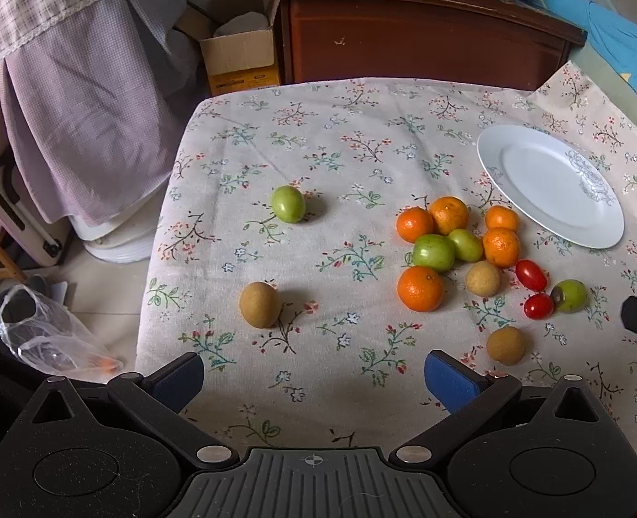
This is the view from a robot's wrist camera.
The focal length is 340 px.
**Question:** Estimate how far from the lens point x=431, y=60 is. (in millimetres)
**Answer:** 416 mm

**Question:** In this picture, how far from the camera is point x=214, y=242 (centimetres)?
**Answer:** 27.4 cm

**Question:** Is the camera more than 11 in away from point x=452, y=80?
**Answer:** Yes

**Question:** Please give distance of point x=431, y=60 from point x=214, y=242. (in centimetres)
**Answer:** 39.9 cm

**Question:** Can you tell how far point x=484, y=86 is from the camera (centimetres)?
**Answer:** 44.3 cm

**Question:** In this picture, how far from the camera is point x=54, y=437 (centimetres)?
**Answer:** 5.1 cm

